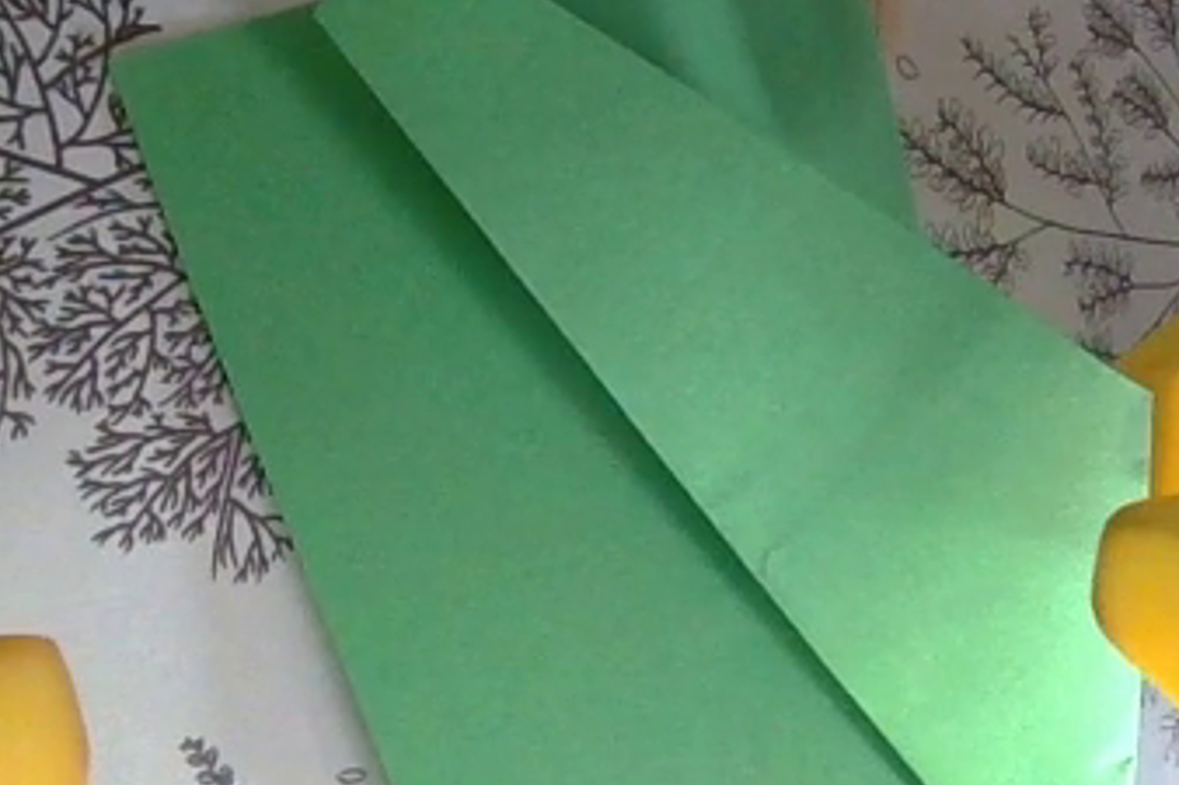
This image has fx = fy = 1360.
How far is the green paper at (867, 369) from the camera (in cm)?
16.2
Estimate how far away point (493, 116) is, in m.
0.138
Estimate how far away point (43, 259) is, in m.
0.123
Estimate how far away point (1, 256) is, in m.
0.120
